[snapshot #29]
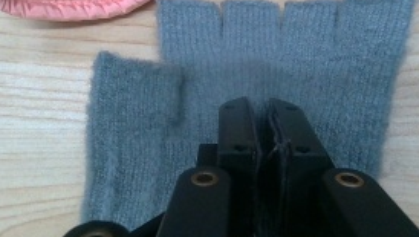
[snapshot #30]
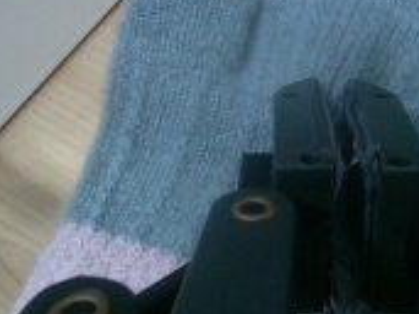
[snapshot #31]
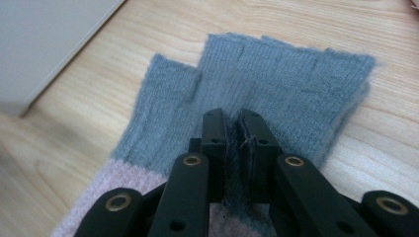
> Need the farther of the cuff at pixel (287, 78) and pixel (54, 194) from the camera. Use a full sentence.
Between the cuff at pixel (287, 78) and pixel (54, 194), the greater distance from the camera belongs to pixel (54, 194).
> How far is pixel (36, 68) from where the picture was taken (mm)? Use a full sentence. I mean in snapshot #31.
The estimated depth of pixel (36, 68) from the camera is 150 mm.
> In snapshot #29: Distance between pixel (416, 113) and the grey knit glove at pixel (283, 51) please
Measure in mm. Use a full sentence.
Taking depth into account, pixel (416, 113) and the grey knit glove at pixel (283, 51) are 60 mm apart.
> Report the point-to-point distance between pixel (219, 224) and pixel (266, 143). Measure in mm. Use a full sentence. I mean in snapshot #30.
The distance of pixel (219, 224) from pixel (266, 143) is about 38 mm.
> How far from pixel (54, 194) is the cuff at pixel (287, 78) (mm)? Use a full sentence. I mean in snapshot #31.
As the crow flies, the cuff at pixel (287, 78) to pixel (54, 194) is 148 mm.
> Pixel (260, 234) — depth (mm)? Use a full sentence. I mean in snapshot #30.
The range from the camera to pixel (260, 234) is 64 mm.
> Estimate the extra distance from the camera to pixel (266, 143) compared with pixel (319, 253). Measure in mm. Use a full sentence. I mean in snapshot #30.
Taking pixel (319, 253) as the reference, pixel (266, 143) is farther away by 26 mm.
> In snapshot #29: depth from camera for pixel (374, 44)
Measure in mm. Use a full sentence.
Pixel (374, 44) lies at roughly 102 mm from the camera.
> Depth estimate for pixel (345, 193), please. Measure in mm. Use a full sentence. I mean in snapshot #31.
The camera depth at pixel (345, 193) is 109 mm.
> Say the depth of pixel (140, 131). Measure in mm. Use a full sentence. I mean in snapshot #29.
The picture puts pixel (140, 131) at a depth of 97 mm.
